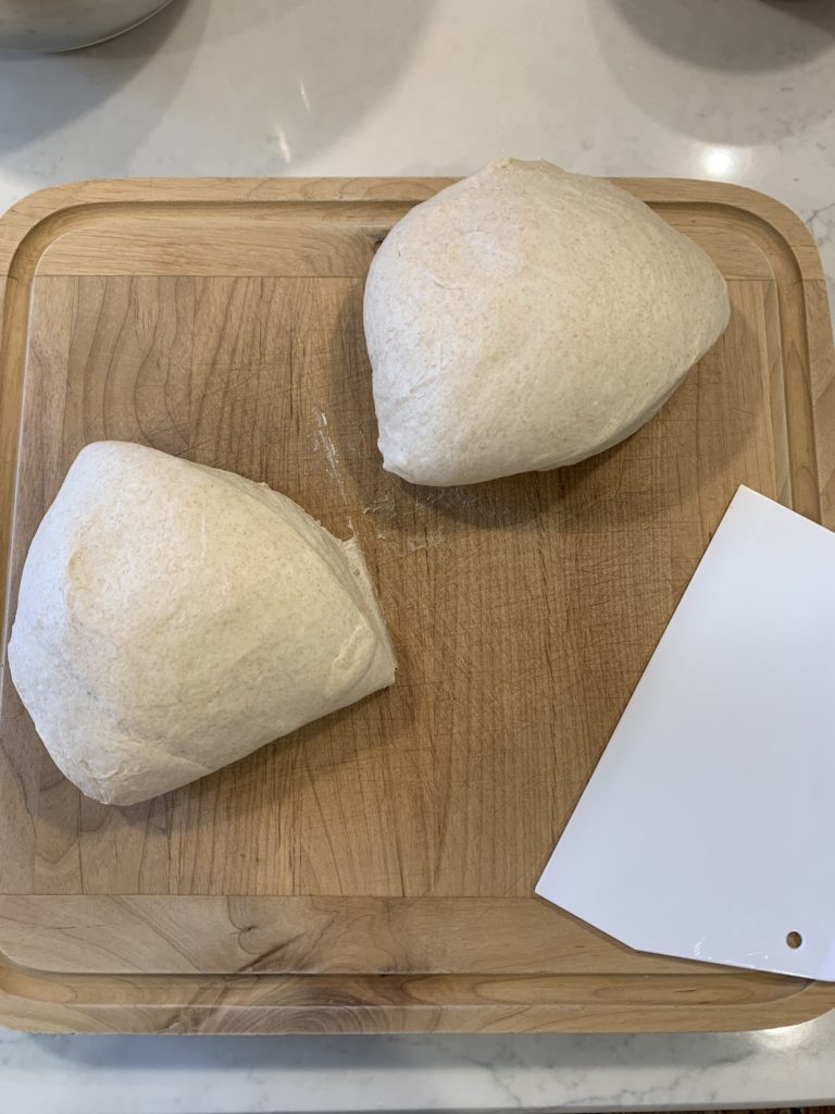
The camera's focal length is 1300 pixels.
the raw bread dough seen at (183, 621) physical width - 0.160m
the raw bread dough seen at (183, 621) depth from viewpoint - 0.555m
